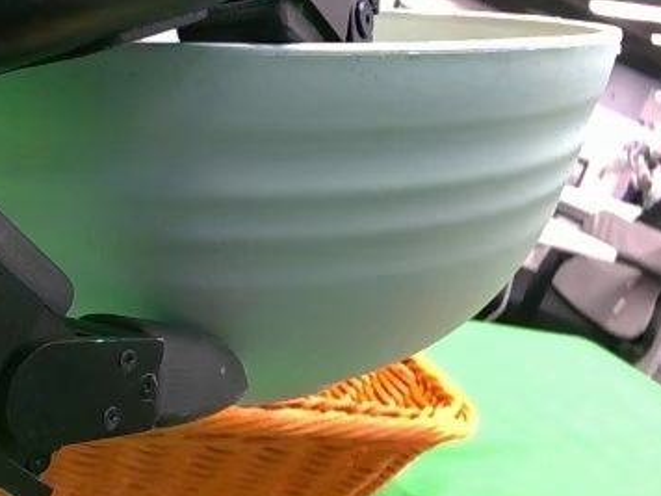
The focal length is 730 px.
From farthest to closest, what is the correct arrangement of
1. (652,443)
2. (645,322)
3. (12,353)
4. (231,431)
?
(645,322) > (652,443) > (231,431) > (12,353)

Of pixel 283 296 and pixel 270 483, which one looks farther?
pixel 270 483

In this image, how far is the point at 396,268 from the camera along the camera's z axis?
14.8 centimetres

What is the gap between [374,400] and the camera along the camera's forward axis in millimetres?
366

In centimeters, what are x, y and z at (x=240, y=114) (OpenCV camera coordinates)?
(-1.5, -2.2, 11.8)

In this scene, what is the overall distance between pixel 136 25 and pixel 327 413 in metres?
0.230

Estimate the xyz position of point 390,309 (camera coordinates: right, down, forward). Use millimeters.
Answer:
(12, 13, 157)

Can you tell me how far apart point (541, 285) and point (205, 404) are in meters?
1.735

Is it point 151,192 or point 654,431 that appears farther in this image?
point 654,431

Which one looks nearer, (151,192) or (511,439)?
(151,192)

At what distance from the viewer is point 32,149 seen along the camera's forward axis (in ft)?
0.403

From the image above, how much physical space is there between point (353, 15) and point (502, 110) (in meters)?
0.041

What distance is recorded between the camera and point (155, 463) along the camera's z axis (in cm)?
27.4

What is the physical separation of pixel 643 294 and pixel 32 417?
1851 mm

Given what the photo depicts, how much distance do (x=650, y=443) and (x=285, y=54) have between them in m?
0.602

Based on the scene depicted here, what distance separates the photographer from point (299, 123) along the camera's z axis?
0.398ft

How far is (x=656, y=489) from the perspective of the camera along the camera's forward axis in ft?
1.790

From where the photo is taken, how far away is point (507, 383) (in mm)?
634

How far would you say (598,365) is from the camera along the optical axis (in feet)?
2.533

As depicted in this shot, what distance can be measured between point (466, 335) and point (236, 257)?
1.965ft

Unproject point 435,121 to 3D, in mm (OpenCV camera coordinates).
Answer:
(18, -22, 130)

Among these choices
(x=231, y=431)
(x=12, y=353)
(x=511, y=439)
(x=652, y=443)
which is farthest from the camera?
(x=652, y=443)

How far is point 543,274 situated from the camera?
1.776m
